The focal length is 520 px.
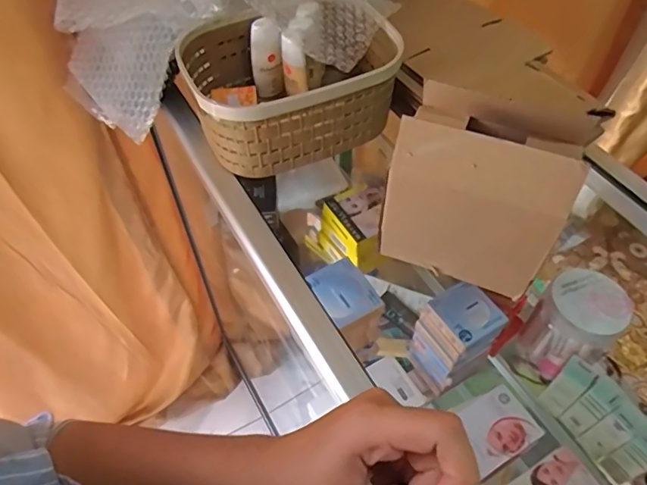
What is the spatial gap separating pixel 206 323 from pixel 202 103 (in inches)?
39.78

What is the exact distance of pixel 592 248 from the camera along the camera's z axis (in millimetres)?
1705

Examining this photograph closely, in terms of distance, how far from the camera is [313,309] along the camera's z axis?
1185mm

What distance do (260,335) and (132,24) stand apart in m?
1.032

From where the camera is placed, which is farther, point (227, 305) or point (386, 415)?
point (227, 305)

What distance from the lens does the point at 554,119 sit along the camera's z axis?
0.382 m

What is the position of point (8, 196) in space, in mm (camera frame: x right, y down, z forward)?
(-451, -66, 740)

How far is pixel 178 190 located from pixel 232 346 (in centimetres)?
59.0

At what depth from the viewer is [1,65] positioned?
629mm

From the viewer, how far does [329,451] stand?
10.19 inches

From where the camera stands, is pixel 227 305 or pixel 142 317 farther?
pixel 227 305

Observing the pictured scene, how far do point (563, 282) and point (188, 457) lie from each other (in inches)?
17.55

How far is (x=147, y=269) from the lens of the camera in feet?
3.473

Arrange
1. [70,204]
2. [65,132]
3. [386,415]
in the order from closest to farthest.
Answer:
[386,415] → [65,132] → [70,204]

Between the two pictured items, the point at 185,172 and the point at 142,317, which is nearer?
the point at 185,172

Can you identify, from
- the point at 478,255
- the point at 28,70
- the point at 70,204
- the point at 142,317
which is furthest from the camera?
the point at 142,317

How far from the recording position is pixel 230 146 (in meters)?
0.510

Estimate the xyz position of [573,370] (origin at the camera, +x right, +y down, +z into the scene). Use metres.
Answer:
(0.276, 0.141, 0.569)

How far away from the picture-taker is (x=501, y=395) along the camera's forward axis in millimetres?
607

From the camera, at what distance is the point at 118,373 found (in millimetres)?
1146

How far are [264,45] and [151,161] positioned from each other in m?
0.396

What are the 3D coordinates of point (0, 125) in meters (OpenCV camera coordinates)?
(-0.425, -0.154, 0.680)

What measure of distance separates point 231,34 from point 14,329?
0.614m
